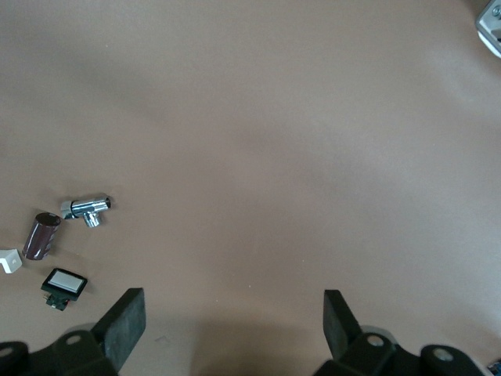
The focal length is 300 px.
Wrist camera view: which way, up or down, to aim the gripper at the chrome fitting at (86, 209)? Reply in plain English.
Shift up.
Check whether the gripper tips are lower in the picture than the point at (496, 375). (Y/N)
N.
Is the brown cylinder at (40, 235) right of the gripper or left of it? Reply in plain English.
It's left for the brown cylinder at (40, 235).
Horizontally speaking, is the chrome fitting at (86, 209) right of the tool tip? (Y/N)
N
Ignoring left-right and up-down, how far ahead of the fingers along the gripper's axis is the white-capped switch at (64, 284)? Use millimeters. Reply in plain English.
Roughly 258 mm.
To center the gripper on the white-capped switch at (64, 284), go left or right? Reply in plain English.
Left, no doubt.
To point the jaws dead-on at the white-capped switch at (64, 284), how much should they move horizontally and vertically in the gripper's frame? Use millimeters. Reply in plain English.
It's 259 mm to the left and 94 mm down in the gripper's frame.
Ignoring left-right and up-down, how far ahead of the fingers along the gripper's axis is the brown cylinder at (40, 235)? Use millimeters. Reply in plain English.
About 231 mm, forward only.
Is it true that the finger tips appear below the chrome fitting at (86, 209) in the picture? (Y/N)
Y.
